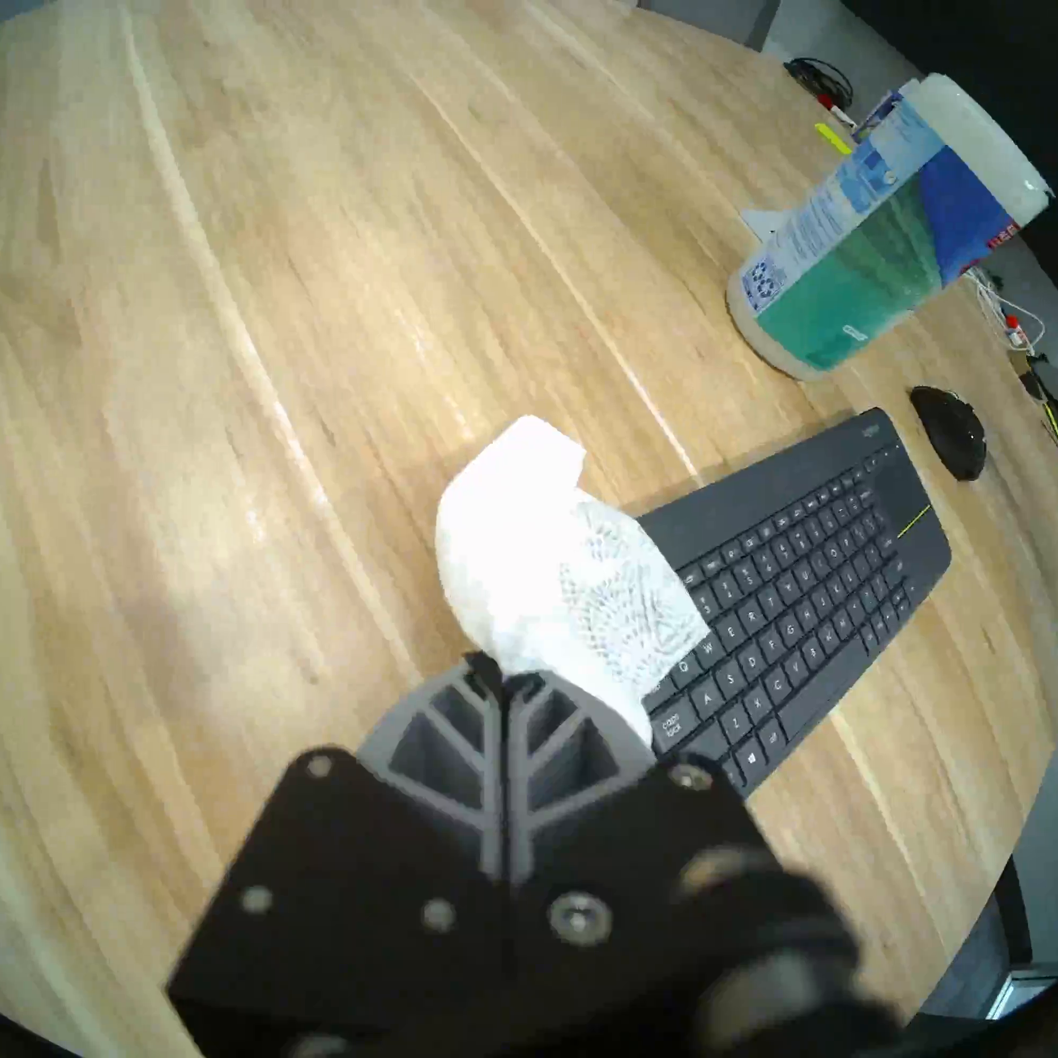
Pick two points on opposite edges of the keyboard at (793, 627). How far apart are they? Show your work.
Physical size ≈ 13.7 cm
Edge pixels: (723, 478), (831, 708)
Apparent size = sqrt((831 - 723)^2 + (708 - 478)^2) = 254 px
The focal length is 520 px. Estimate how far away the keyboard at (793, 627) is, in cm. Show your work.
Depth = focal length * physical size / apparent size = 520 * 13.7 / 254 = 28.0 cm
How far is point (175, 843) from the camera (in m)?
0.151
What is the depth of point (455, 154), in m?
0.332
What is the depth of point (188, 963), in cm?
4.2
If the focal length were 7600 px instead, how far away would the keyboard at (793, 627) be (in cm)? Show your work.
Depth = focal length * physical size / apparent size = 7600 * 13.7 / 254 = 409.9 cm
